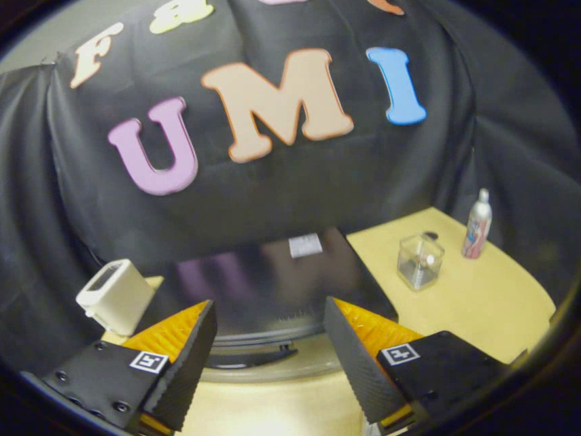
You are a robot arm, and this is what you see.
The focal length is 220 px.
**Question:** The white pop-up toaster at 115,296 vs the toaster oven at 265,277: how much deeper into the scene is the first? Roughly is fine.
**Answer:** 9 cm.

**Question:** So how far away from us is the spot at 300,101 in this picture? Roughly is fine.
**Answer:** 55 cm.

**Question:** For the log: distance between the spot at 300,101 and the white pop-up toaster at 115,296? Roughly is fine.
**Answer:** 76 cm.

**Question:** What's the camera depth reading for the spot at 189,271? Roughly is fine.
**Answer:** 35 cm.

